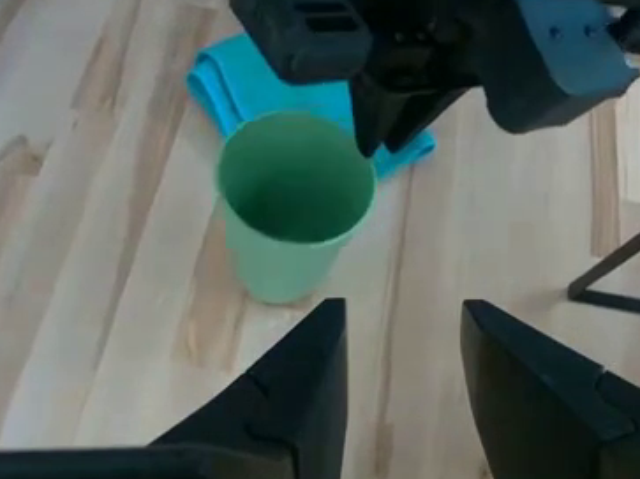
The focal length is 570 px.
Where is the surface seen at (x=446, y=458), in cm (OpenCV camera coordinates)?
(8.2, 14.2, 36.7)

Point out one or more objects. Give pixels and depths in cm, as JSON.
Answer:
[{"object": "green cup", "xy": [293, 201], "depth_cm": 38.9}]

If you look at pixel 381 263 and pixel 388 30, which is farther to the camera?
pixel 381 263

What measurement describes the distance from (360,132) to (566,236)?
0.707 feet

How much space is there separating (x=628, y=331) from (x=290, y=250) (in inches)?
10.27

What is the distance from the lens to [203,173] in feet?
1.457

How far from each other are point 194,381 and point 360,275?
133 mm

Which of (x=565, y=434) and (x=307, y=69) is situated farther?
(x=307, y=69)

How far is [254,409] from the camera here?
0.065 meters

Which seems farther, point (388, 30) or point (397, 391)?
point (397, 391)

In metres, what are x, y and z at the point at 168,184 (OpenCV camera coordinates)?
(-0.113, -0.042, 0.441)

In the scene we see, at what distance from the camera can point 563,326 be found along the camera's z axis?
0.398 metres

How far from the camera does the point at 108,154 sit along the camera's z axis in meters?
0.450

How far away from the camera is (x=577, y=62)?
19.5 cm

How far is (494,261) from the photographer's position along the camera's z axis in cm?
41.7

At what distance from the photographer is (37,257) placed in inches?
16.50

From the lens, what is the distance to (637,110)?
0.464 meters

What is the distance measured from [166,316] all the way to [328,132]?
0.172 metres
